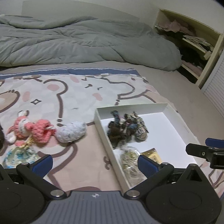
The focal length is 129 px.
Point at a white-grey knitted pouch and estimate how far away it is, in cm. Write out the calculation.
Position in the image: (71, 131)
Endpoints: (55, 138), (86, 126)
Size in pixels = sqrt((86 - 55)^2 + (138 - 126)^2) = 33 px
Actual size: about 8.3 cm
Distance from the camera = focal length * actual size / size in pixels = 129 * 8.3 / 33 = 32.4 cm
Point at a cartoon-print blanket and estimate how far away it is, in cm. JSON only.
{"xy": [64, 93], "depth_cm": 43.8}
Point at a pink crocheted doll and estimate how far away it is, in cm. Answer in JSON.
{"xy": [32, 129], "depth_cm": 27.3}
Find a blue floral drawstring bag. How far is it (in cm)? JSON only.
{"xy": [19, 155], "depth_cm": 23.1}
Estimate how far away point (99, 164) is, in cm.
29.8
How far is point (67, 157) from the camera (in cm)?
29.1
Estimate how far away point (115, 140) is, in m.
0.32
